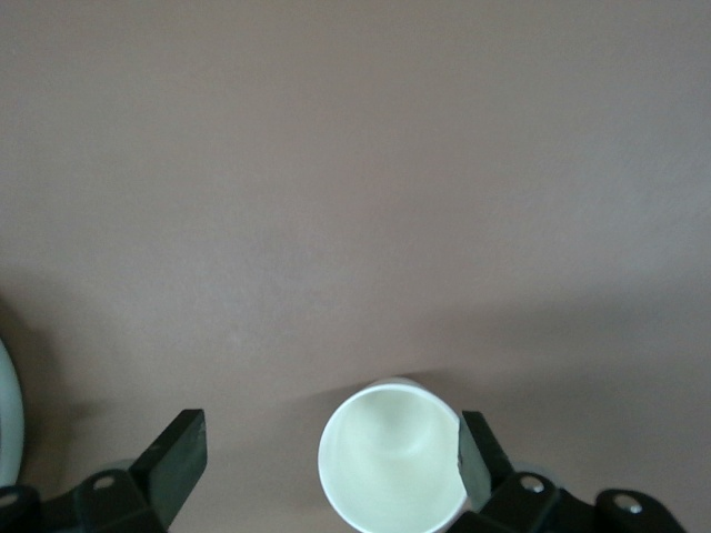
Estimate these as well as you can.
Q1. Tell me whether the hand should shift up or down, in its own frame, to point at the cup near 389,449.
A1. down

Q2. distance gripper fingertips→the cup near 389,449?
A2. 14.3 centimeters

